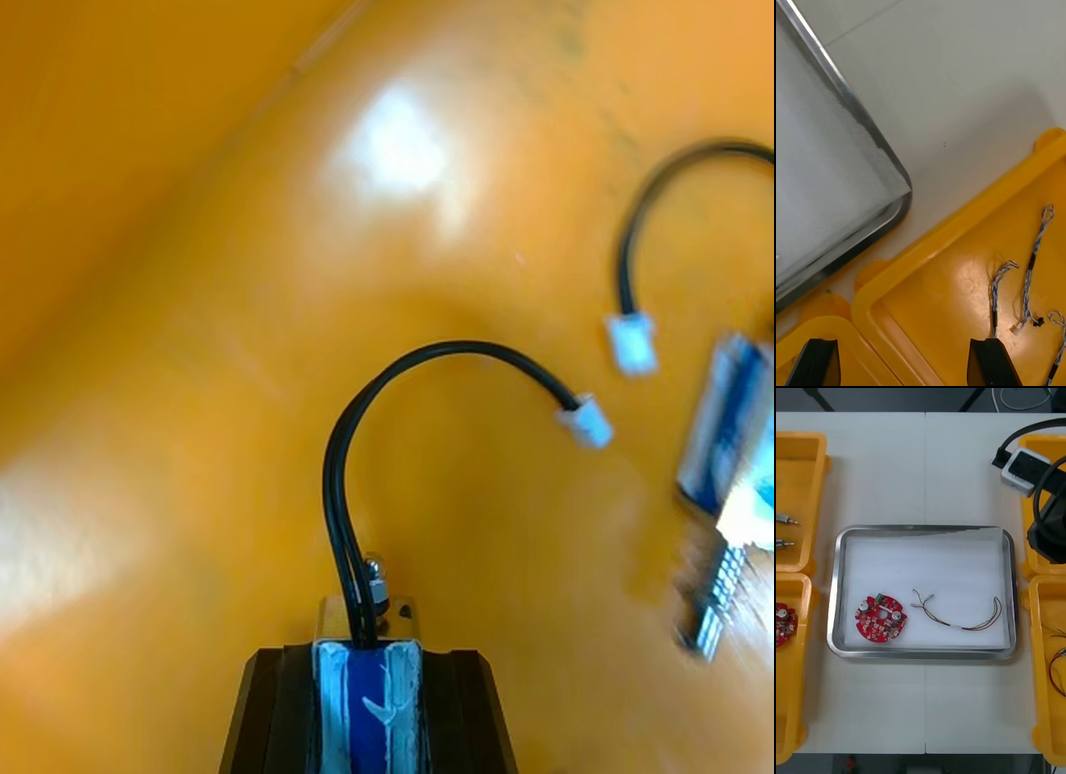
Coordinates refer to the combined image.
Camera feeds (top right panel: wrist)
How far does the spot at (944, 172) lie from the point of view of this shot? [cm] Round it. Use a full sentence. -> From the viewpoint of this photo, the spot at (944, 172) is 31 cm away.
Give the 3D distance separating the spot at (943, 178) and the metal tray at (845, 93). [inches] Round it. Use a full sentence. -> In the real scene, the spot at (943, 178) and the metal tray at (845, 93) are separated by 5 in, point to point.
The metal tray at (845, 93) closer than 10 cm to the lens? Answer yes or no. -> no
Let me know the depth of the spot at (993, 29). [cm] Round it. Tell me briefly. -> The depth of the spot at (993, 29) is 32 cm.
